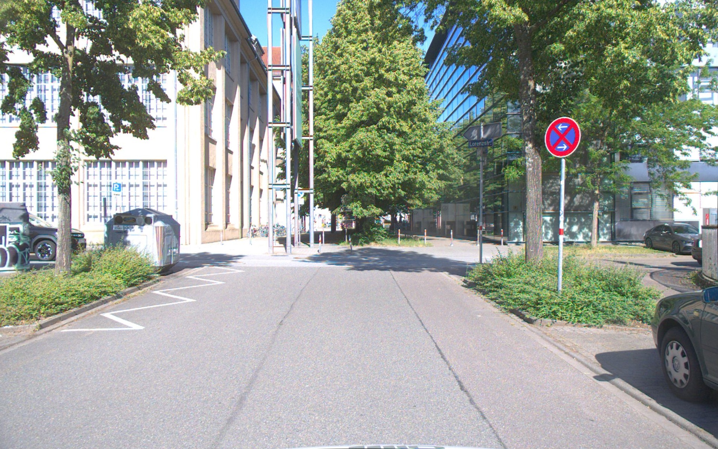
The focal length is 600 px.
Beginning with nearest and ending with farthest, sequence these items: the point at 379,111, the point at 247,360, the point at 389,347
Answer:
the point at 247,360 → the point at 389,347 → the point at 379,111

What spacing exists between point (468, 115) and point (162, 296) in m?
62.5

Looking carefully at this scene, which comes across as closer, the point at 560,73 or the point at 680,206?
the point at 560,73

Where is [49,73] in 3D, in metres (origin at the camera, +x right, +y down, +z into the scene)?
(-6.15, -2.74, 11.77)

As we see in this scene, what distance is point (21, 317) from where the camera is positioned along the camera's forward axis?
9001mm

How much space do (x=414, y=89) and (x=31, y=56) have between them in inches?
896

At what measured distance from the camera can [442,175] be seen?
1543 inches

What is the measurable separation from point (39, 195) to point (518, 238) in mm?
27977

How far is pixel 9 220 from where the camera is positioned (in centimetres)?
1588

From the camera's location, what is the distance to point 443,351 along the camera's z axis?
711 centimetres

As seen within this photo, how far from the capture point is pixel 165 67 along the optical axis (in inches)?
514

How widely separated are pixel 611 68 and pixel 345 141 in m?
23.5

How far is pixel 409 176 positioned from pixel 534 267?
22.8m

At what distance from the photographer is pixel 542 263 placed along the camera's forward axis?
38.4ft

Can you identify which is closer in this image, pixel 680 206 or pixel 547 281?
pixel 547 281

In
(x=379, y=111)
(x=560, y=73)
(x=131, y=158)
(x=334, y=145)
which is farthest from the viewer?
(x=334, y=145)

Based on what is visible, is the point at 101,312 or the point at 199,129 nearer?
the point at 101,312

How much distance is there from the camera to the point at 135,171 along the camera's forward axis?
35.1 meters

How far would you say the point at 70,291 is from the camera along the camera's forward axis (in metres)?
10.3

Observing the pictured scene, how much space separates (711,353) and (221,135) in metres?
39.1

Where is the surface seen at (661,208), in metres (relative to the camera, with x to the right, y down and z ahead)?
(17.76, -0.67, 36.20)

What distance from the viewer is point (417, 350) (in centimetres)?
720

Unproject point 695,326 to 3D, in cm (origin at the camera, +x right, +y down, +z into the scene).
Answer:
(276, 84, 503)
